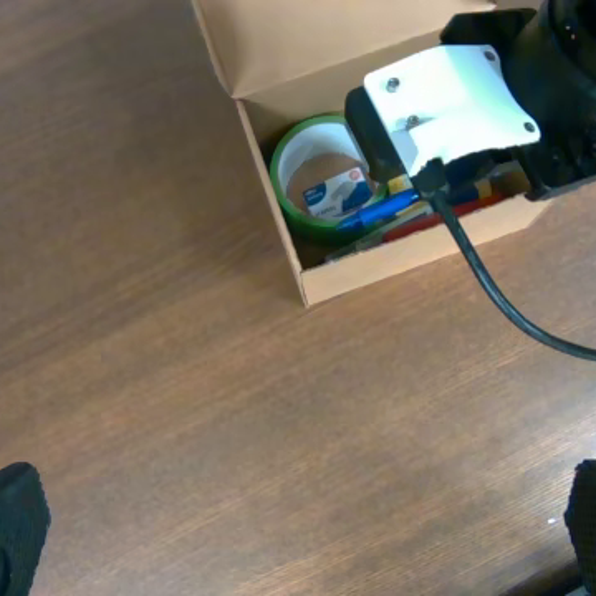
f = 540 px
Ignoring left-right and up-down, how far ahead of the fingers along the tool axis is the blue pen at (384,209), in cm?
Around 29.6 cm forward.
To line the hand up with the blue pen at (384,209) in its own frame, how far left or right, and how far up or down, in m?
Shift 0.049 m to the right and 0.038 m down.
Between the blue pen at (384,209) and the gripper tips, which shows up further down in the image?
The gripper tips are further down in the image.
